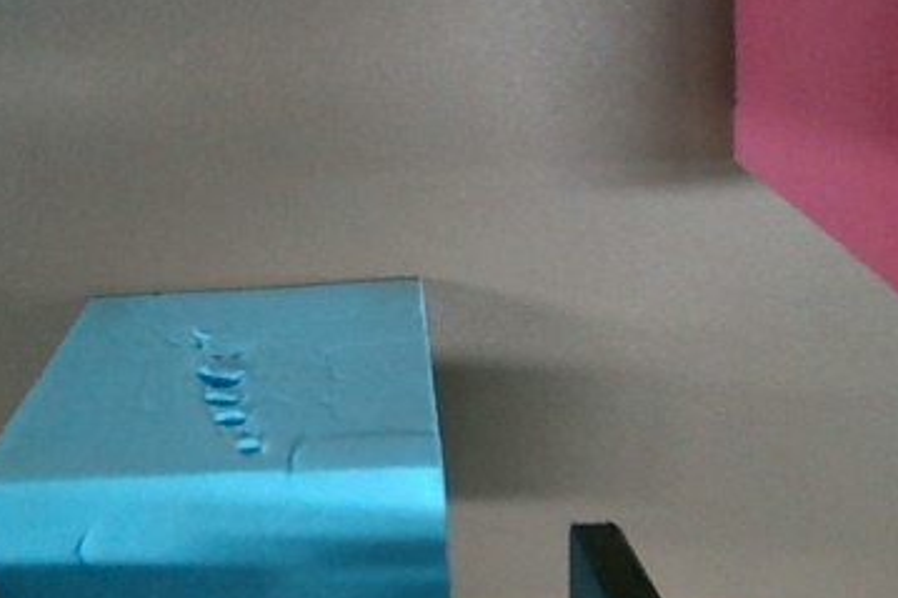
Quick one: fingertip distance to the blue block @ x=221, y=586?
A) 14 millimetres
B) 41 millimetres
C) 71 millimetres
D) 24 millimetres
B
